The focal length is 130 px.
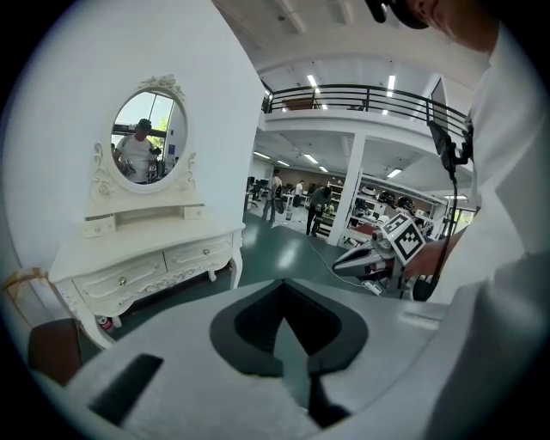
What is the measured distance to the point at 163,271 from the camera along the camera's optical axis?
1.505ft

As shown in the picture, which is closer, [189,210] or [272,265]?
[189,210]

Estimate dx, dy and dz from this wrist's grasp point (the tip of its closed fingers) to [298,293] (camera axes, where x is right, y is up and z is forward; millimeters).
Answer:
(7, 1, -26)

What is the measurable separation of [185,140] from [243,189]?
0.742 meters

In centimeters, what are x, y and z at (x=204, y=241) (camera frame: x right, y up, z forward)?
(-37.2, -11.4, 61.1)

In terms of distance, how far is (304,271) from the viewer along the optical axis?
5.824ft

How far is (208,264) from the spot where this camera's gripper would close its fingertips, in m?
0.709

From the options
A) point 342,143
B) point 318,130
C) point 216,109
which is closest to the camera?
point 216,109

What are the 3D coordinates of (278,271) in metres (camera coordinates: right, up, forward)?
(0.020, -0.704, 1.673)

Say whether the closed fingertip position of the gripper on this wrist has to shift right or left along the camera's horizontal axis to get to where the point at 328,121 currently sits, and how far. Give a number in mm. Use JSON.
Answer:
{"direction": "right", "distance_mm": 1130}

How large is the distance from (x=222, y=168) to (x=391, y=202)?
117.33 inches

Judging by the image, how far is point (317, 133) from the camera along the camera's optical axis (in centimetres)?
284.6

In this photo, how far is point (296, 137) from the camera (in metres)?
3.530

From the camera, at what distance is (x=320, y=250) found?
252.7cm

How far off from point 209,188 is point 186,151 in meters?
0.343

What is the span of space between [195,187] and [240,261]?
0.644 metres

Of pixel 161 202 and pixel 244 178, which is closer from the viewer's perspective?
pixel 161 202

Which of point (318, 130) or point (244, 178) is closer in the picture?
point (244, 178)

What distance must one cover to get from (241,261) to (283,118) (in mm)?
3520

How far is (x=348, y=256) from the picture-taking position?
28.1 centimetres

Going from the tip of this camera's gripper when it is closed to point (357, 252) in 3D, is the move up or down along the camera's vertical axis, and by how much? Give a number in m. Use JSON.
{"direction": "down", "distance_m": 0.028}

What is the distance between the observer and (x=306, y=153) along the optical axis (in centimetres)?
465.5

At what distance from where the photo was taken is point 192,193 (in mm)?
847

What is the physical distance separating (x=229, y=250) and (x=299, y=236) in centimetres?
245.0

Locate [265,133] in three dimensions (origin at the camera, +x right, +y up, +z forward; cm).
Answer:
(-35.4, 246.8, 334.6)

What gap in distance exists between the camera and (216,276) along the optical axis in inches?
50.29

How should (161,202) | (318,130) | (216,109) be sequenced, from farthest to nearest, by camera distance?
(318,130) → (216,109) → (161,202)
